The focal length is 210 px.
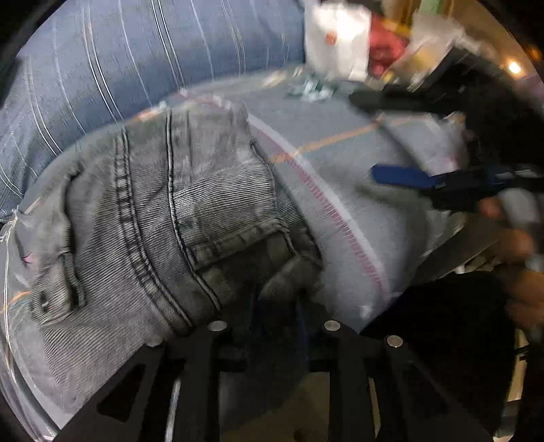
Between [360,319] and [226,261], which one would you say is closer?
[226,261]

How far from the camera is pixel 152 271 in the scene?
0.343ft

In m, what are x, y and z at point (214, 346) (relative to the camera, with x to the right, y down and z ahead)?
(-0.020, 0.041, 0.066)

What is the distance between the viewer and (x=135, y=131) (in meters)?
0.14

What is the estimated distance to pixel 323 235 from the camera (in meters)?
0.17

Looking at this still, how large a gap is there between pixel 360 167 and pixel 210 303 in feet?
0.66

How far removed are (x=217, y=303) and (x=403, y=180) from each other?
15.4 cm

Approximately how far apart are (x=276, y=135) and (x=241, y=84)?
0.622 ft

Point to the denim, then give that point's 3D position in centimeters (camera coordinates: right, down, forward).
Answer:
(163, 217), at (-6.7, -1.0, 11.8)

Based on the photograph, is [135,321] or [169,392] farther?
[135,321]

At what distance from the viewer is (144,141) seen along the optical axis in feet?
0.45

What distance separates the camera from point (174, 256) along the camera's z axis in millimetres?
112

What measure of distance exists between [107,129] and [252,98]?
0.951 feet

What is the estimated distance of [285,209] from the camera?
0.490 feet

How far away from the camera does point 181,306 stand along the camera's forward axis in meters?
0.10

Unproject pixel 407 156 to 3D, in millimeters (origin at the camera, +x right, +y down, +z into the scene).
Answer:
(189, -106, 229)

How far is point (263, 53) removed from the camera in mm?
375

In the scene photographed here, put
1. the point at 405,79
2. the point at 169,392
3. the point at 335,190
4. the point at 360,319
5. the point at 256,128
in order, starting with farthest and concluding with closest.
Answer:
the point at 405,79, the point at 256,128, the point at 335,190, the point at 360,319, the point at 169,392
